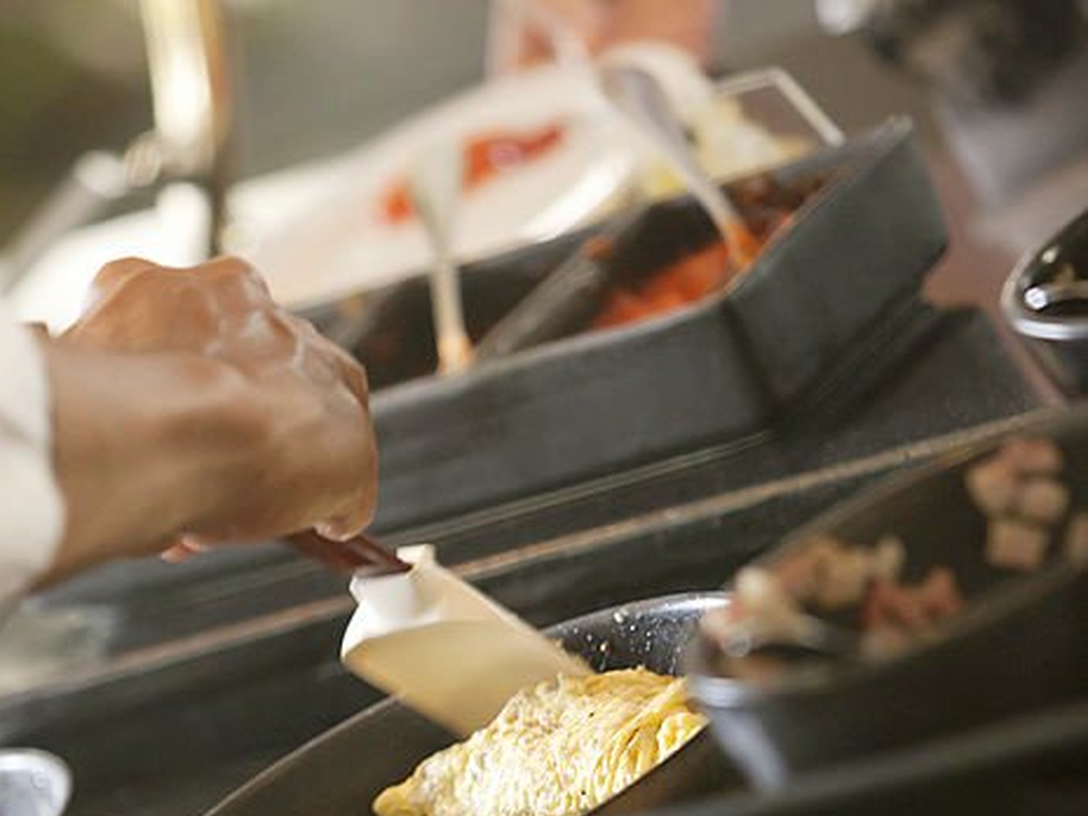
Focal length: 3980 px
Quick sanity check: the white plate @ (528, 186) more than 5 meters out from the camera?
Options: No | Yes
No
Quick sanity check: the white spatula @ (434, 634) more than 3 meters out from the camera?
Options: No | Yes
No
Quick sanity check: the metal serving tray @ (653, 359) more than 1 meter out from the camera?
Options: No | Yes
Yes
